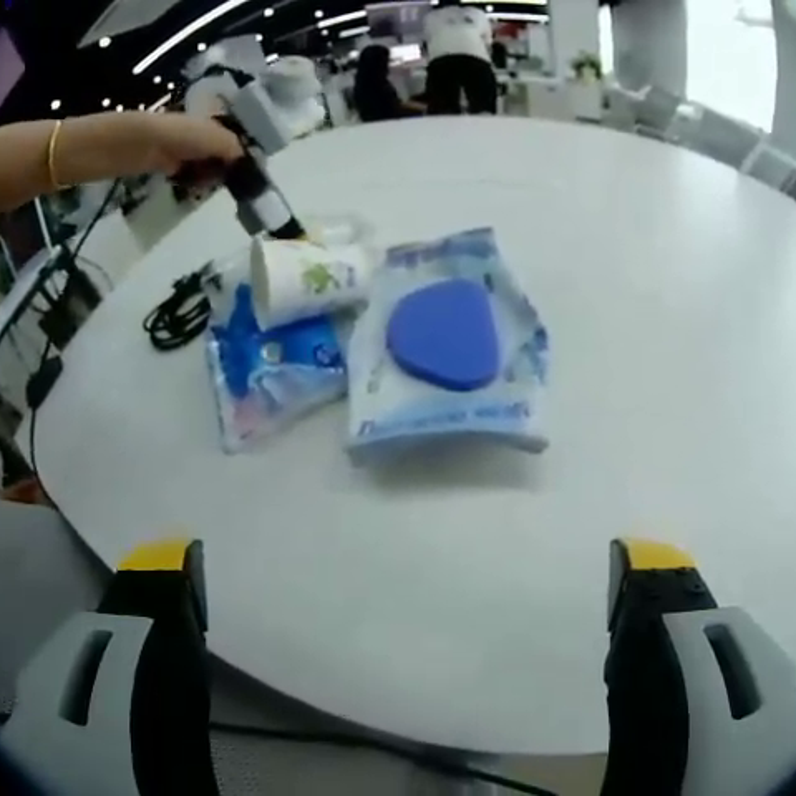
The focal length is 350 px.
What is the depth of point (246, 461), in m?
0.21
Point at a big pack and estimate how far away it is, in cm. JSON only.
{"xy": [446, 340], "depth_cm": 22.4}
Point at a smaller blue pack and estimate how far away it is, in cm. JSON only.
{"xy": [272, 373], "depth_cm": 20.2}
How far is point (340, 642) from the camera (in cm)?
14.2
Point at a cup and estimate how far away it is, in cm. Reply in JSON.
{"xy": [305, 276], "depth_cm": 22.5}
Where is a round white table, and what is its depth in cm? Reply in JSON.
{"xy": [695, 299], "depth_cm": 23.6}
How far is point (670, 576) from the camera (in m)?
0.06
